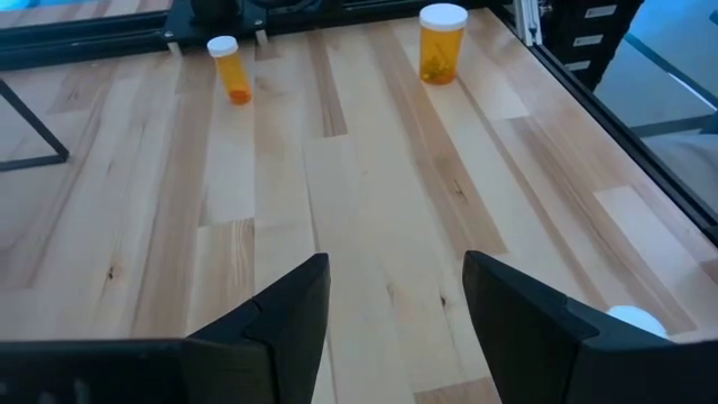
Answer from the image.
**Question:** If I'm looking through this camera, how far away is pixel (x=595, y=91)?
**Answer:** 0.631 meters

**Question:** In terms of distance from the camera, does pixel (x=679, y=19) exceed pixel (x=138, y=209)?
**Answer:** yes

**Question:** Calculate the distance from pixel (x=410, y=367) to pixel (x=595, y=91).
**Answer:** 0.639 meters

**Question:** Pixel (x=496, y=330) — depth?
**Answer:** 0.085 meters

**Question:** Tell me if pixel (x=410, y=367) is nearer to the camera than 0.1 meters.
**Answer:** no

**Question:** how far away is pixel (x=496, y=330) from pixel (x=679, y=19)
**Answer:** 2.985 meters

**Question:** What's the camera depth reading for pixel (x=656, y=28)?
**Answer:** 2.082 meters

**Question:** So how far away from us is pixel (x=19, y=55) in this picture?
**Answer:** 0.434 meters

